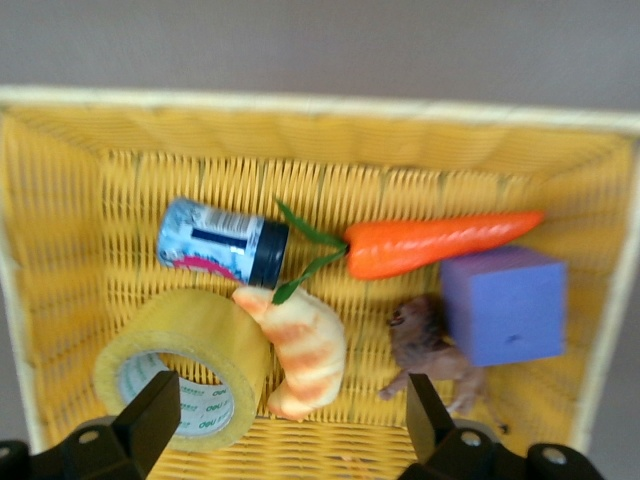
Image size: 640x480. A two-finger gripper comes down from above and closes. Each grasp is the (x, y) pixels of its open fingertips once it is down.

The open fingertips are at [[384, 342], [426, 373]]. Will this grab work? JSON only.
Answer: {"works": false, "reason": "slips"}

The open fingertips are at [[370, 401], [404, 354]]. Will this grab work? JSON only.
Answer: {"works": false, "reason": "blocked"}

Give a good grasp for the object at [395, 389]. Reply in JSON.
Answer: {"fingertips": [[375, 365], [401, 390]]}

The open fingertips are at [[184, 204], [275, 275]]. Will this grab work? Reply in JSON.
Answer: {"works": false, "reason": "too_narrow"}

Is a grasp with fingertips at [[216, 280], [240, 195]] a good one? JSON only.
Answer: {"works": true}

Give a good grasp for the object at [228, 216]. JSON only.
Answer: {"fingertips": [[222, 283], [240, 194]]}

